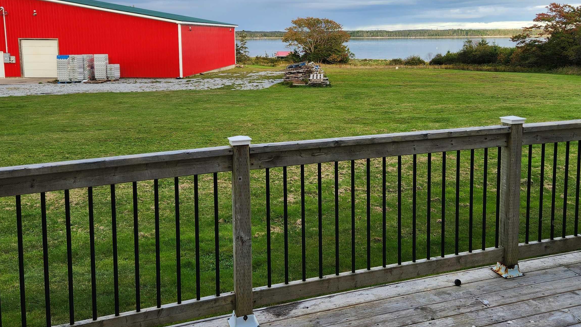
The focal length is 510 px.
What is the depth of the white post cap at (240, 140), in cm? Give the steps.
Edges: (228, 141), (251, 139)
Physical size ≈ 11.9 cm
Size in the image = √((251 - 228)² + (141 - 139)²) = 23 px
Distance from the camera = focal length × physical size / size in the image = 510 × 11.9 / 23 = 263.9 cm
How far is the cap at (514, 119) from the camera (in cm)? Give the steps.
Edges: (500, 119), (526, 119)
Physical size ≈ 17.5 cm
Size in the image = 526 - 500 = 26 px
Distance from the camera = focal length × physical size / size in the image = 510 × 17.5 / 26 = 343.3 cm
